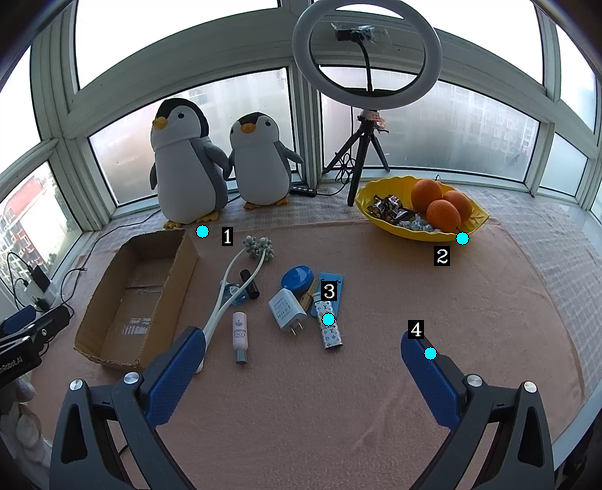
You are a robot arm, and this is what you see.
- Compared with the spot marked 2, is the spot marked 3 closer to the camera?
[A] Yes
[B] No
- [A]
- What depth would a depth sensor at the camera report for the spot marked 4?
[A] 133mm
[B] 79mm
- [B]
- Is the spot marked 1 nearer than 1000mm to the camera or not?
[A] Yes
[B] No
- [A]
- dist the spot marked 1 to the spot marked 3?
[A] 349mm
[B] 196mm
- [A]
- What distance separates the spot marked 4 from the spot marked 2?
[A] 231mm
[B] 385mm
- [B]
